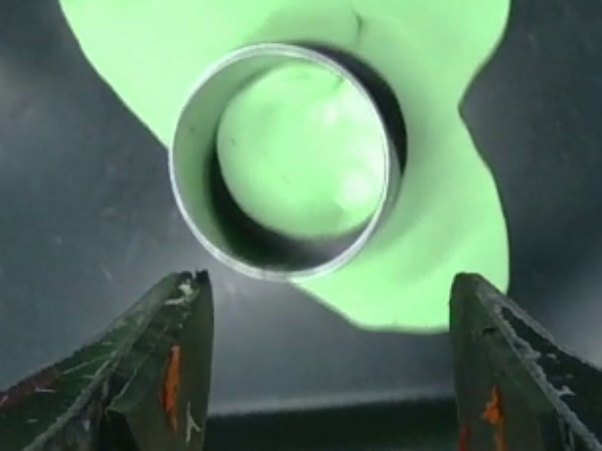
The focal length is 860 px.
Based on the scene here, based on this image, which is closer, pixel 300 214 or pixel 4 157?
pixel 300 214

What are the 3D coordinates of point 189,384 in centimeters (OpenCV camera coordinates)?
(-1.6, 2.3, 13.0)

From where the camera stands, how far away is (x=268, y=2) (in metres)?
0.287

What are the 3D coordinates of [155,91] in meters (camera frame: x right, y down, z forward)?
(-0.051, -0.047, 0.302)

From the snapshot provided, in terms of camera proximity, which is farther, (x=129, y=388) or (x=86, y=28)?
(x=86, y=28)

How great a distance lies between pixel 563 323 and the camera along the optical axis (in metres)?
0.272

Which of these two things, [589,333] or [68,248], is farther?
[68,248]

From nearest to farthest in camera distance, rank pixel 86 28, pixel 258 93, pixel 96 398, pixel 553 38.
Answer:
1. pixel 96 398
2. pixel 553 38
3. pixel 258 93
4. pixel 86 28

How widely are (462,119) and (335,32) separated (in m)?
0.051

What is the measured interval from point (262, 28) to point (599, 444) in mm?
231

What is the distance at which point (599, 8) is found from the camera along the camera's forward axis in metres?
0.262

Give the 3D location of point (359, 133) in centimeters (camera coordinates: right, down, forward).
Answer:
(1.9, -3.0, 28.1)

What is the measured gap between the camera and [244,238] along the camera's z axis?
0.288 metres

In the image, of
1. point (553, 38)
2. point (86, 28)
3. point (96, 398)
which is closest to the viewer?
point (96, 398)

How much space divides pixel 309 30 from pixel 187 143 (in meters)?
0.055

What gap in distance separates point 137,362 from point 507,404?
0.043 metres

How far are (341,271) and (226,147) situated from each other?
0.058 metres

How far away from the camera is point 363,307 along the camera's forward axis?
28.8 centimetres

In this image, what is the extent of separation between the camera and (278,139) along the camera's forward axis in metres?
0.288

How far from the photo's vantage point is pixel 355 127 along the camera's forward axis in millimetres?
281

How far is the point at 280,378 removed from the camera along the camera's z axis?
0.299 m

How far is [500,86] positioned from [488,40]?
0.015 metres

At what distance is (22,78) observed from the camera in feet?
1.045
